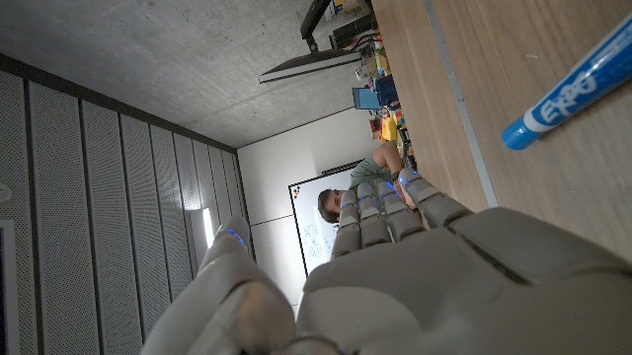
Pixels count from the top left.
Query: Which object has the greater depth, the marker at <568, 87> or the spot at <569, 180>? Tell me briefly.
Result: The spot at <569, 180>, by depth.
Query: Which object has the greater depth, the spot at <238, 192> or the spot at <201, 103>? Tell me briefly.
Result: The spot at <238, 192>, by depth.
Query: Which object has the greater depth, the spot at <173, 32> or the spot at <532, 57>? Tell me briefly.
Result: The spot at <173, 32>, by depth.
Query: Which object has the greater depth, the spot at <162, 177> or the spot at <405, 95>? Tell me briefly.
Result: The spot at <162, 177>, by depth.
